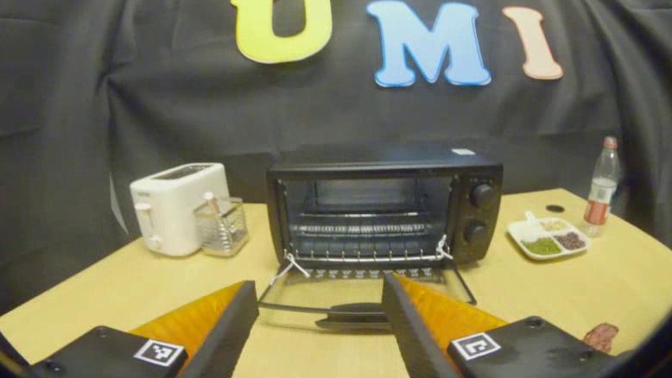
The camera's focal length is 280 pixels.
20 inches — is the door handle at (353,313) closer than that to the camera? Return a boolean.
true
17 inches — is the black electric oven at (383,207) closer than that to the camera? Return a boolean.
false
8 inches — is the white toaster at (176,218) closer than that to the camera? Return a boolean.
false
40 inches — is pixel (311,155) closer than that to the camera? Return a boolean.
true
